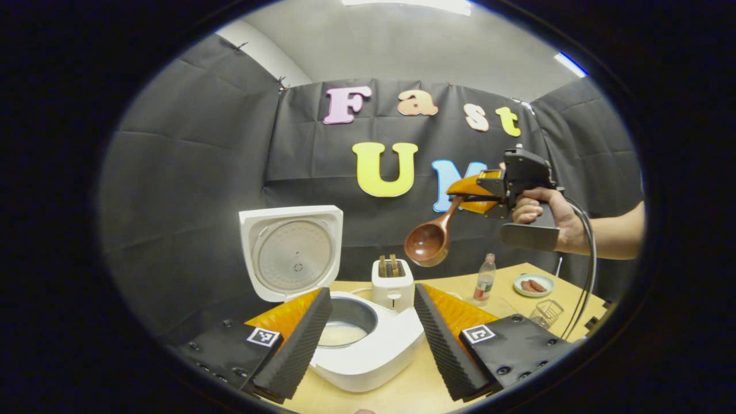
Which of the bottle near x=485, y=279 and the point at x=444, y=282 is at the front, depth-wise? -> bottle near x=485, y=279
